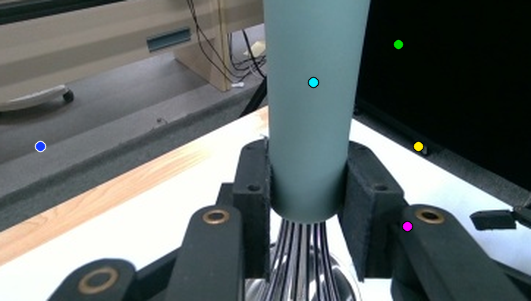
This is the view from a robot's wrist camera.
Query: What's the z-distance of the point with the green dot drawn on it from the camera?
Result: I'd estimate 99.9 cm.
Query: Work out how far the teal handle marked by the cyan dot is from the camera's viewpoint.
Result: I'd say 7.6 cm.
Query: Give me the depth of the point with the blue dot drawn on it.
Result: Maybe 150.1 cm.
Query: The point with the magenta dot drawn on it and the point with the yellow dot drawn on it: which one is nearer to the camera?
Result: I'd say the point with the magenta dot drawn on it.
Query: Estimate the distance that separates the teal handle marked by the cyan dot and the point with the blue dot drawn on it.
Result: The distance is about 178.2 cm.
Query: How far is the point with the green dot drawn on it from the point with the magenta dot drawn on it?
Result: About 106.9 cm, straight-line.
